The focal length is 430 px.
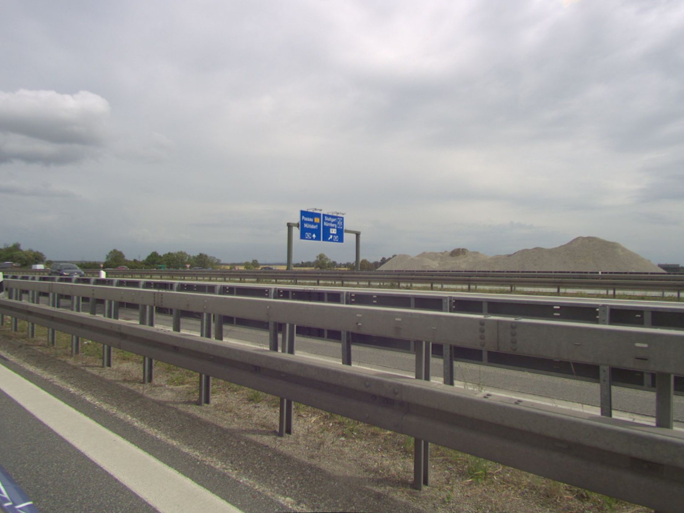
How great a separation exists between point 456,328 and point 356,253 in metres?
59.0

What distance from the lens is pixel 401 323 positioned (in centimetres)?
1042

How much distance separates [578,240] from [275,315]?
258 feet

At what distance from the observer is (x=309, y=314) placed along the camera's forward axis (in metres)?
12.4

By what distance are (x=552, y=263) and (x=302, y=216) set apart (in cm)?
4581

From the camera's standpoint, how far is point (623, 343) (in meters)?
7.68

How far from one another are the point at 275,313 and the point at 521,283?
477 inches

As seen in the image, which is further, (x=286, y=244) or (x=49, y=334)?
(x=286, y=244)

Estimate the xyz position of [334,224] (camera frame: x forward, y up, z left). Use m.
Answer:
(63.16, 4.58, 1.26)

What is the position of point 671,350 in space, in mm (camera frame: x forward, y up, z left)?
(7293, -1515, -5472)

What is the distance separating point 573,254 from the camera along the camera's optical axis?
74.8 metres

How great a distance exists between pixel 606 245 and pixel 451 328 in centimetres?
7668

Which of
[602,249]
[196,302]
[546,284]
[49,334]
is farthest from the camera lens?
[602,249]

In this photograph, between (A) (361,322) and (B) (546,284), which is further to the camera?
(B) (546,284)

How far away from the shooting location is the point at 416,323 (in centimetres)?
1025

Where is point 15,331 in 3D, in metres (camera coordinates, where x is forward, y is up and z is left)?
(9.74, -1.71, 7.65)

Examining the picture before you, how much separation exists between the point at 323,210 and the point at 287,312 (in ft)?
159

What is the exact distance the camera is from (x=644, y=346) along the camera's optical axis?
24.7 feet

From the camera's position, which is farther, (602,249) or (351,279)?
(602,249)

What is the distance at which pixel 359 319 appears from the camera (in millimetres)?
11313

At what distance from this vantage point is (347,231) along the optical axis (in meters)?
66.5

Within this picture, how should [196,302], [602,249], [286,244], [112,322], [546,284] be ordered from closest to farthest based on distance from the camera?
[112,322] → [196,302] → [546,284] → [286,244] → [602,249]

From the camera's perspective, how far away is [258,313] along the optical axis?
42.3ft
